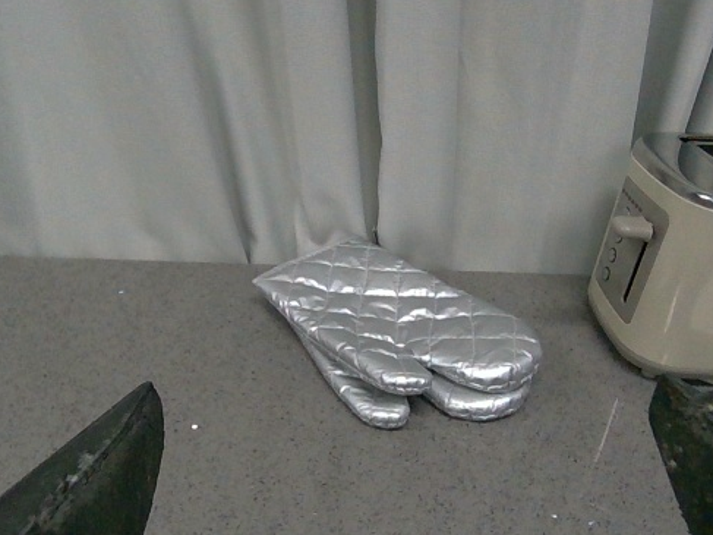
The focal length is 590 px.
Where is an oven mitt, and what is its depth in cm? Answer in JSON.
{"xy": [404, 340], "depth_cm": 52.9}
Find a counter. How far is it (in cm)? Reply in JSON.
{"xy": [259, 502], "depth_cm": 41.6}
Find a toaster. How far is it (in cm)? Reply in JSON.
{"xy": [712, 258], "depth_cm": 45.5}
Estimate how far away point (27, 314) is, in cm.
60.0
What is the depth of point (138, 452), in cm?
8.7
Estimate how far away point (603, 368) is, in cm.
55.1
